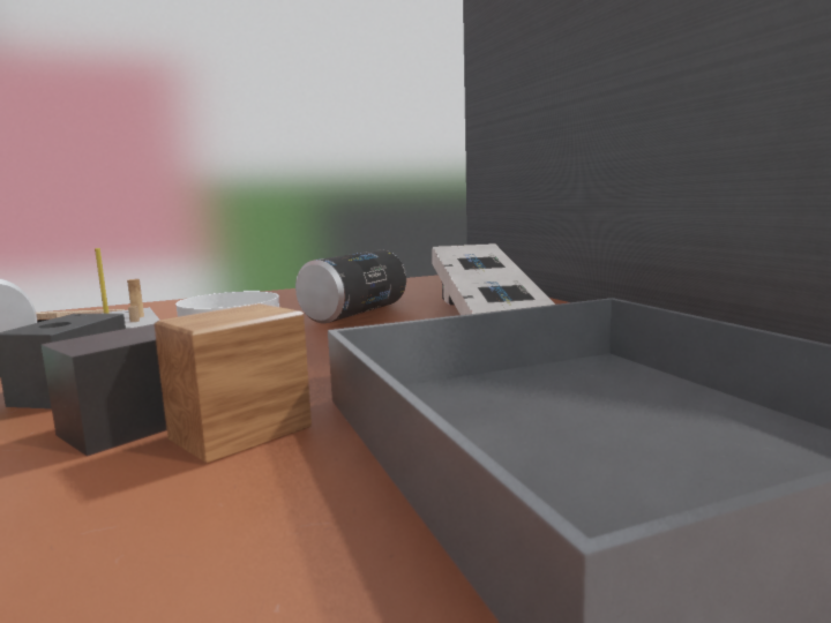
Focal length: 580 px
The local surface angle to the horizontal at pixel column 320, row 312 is 90 degrees.
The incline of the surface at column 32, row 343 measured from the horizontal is 90 degrees.
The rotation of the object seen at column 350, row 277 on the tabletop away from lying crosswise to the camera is 58 degrees.
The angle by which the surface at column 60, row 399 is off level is 90 degrees.
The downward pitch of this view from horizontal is 11 degrees.
